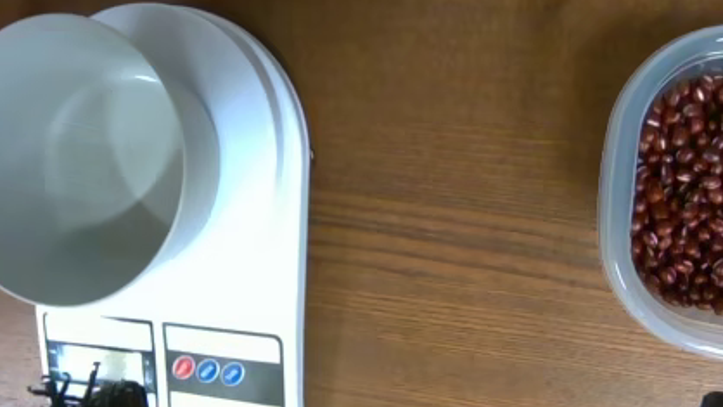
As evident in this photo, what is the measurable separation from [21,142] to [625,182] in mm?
272

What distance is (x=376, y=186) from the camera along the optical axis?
293 millimetres

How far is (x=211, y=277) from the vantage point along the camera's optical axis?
0.964 ft

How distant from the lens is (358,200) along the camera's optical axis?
0.972 feet

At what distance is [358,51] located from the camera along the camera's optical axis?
0.29 meters

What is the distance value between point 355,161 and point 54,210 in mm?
150

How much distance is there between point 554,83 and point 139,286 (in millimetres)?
237

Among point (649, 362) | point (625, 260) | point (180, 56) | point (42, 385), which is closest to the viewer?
point (625, 260)

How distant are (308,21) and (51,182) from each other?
15.2 centimetres

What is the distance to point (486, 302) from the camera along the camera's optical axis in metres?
0.28

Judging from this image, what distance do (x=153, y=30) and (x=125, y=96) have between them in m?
0.04

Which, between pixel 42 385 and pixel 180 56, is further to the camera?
pixel 42 385

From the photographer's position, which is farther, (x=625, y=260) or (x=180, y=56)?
(x=180, y=56)

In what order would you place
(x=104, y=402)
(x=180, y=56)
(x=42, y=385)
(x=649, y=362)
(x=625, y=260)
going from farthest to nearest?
1. (x=42, y=385)
2. (x=180, y=56)
3. (x=649, y=362)
4. (x=625, y=260)
5. (x=104, y=402)

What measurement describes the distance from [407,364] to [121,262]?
0.15 m

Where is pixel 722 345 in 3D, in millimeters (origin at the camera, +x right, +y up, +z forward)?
(124, -49, 179)

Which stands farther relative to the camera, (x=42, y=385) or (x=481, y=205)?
(x=42, y=385)

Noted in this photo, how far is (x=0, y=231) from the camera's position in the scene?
0.27 metres

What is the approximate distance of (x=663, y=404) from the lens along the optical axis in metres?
0.25

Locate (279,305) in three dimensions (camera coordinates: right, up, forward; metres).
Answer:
(-0.040, -0.051, 0.286)

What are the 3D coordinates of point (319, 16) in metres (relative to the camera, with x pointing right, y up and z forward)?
(-0.021, 0.098, 0.301)

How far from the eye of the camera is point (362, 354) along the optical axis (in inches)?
11.71

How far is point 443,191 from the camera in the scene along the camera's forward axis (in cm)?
28.3
